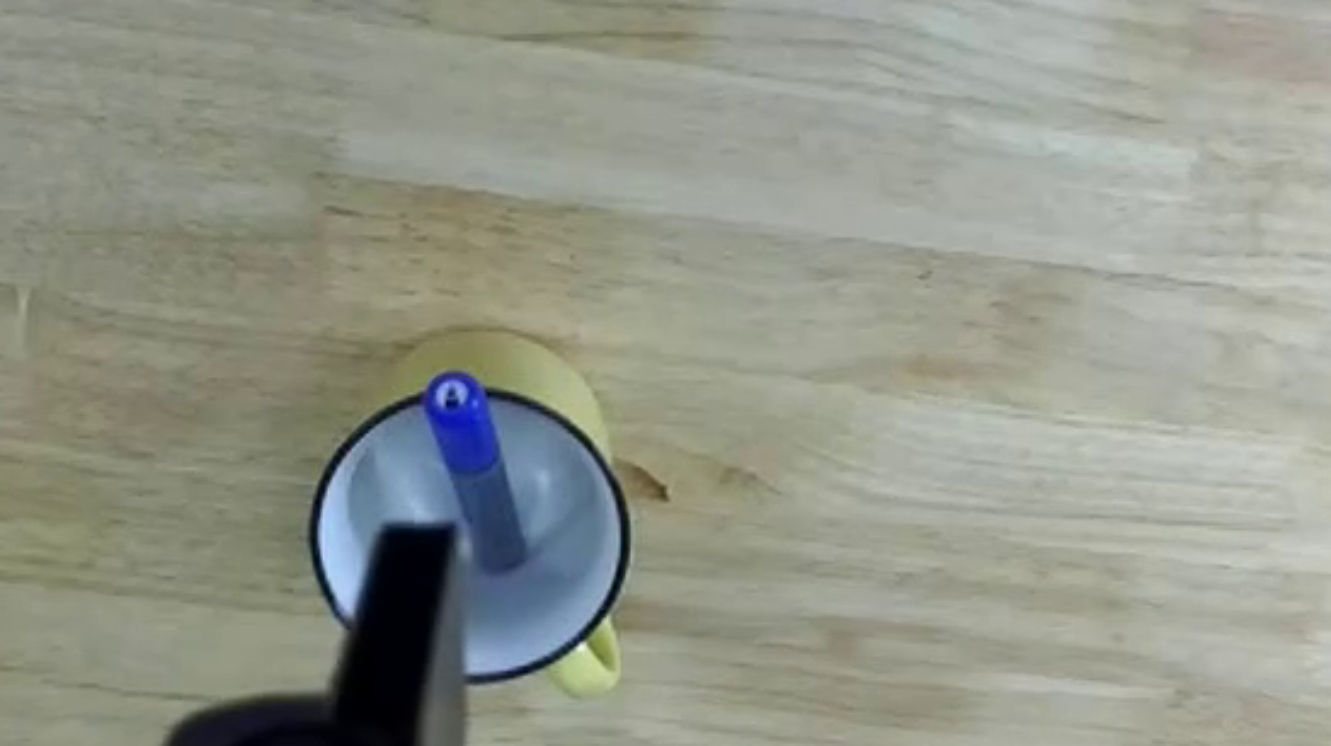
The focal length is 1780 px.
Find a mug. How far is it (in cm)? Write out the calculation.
Pixel: (539, 606)
Endpoints: (315, 492), (631, 523)
Size in pixels = sqrt((631 - 315)**2 + (523 - 492)**2) = 318 px
Real size ~ 9.5 cm
Depth = focal length * real size / size in pixels = 1780 * 9.5 / 318 = 53.2 cm
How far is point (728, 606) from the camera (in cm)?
63.7
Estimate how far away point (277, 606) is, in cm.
63.3
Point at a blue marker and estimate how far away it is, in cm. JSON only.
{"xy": [452, 393], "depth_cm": 49.9}
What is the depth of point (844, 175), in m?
0.59
